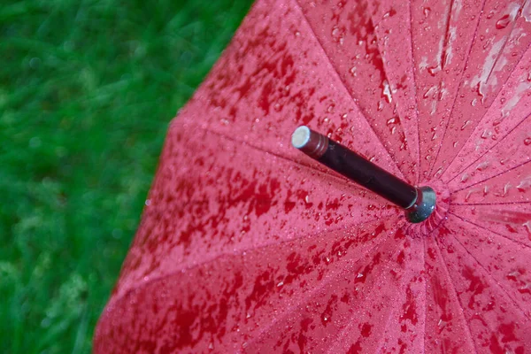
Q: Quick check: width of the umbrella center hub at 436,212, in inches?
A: 1.7 inches
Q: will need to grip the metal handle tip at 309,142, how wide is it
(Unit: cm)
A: 1.5 centimetres
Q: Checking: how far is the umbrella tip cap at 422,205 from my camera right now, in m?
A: 0.705 metres
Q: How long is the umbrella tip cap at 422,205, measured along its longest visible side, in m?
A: 0.029 metres
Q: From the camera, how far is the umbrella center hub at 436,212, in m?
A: 0.712 metres
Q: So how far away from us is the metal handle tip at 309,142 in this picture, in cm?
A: 62.3 centimetres
